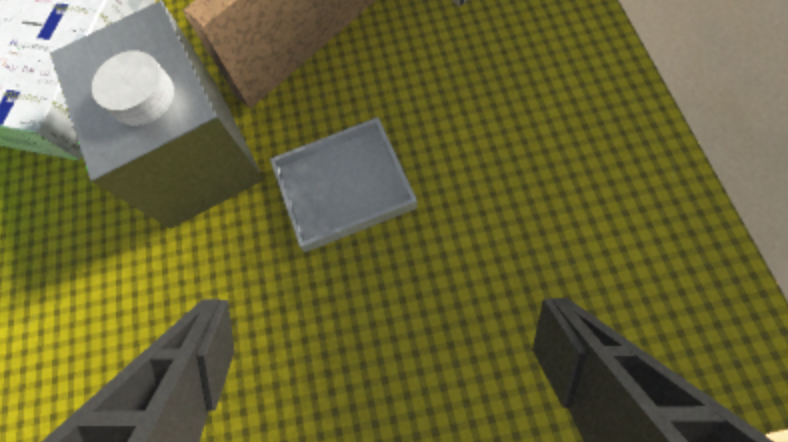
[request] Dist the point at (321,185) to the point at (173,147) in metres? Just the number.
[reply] 0.088
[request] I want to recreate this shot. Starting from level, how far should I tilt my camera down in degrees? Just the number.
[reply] 72
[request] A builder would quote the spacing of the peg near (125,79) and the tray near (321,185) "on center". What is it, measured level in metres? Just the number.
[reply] 0.089
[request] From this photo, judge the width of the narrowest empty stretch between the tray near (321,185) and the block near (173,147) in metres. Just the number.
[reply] 0.009
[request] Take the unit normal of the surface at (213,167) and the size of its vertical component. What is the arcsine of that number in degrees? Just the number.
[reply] 0
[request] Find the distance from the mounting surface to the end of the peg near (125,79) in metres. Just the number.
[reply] 0.013
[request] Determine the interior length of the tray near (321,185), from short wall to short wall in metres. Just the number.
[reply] 0.064
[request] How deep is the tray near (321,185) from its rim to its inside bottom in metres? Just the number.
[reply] 0.010
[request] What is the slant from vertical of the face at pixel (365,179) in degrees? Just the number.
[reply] 90
